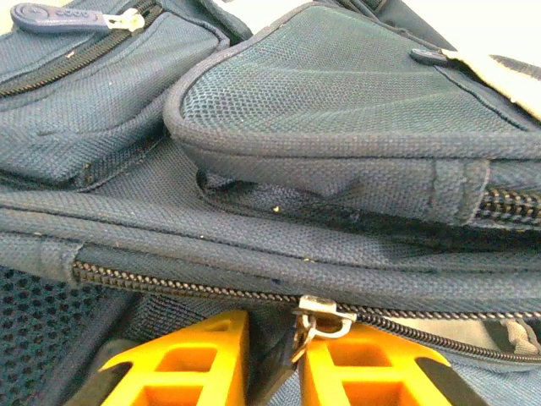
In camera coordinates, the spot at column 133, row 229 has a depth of 7.2 cm.
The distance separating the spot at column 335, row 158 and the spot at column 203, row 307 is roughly 5.9 cm.
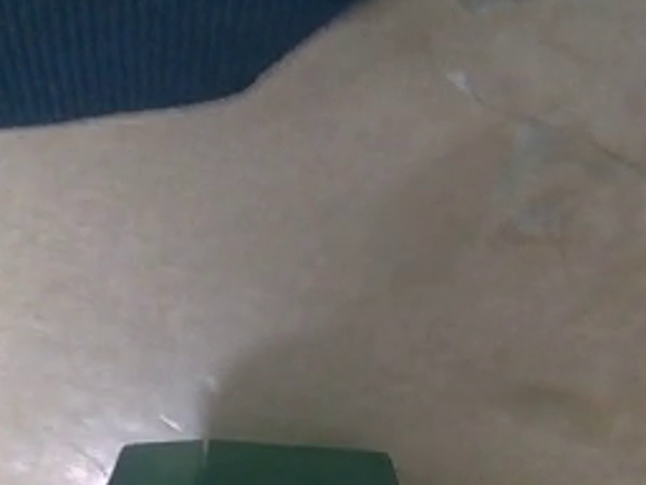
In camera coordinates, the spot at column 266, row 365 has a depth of 10.5 cm.
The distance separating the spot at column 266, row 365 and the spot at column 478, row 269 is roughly 2.5 cm.
